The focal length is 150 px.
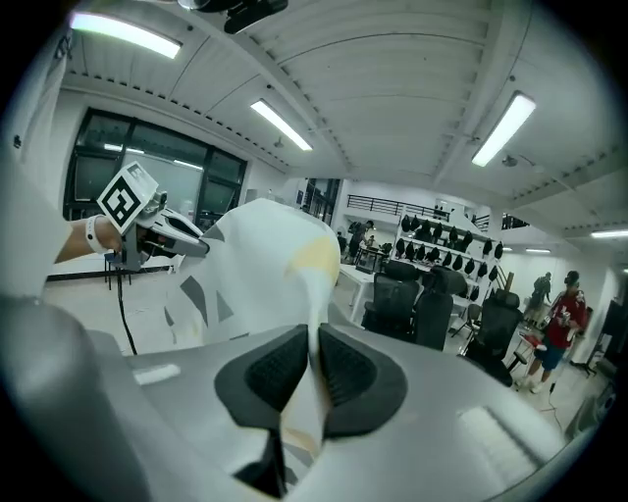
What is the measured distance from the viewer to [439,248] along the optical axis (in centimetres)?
207.6

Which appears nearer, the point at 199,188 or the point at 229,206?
the point at 199,188

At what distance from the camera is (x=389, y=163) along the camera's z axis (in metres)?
2.62

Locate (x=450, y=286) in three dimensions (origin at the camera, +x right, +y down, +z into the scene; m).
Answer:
(0.746, 0.191, 0.626)

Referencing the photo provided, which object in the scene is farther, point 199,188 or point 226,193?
point 226,193

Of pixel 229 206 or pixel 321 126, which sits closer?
pixel 321 126

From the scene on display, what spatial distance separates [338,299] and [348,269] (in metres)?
0.93

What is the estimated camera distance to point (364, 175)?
317.8 cm

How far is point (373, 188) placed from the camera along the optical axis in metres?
7.24

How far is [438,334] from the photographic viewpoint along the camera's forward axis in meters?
0.71

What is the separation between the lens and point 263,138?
8.577 ft

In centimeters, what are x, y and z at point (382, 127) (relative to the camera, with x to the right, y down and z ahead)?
(99.7, -180.0, 167.5)

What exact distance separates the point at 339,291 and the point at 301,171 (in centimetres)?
334.3

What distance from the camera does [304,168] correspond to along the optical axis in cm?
378.1

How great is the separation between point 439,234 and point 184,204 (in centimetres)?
434.9

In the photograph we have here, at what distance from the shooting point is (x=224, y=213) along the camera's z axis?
3.29 metres

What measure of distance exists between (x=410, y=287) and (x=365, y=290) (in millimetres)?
520
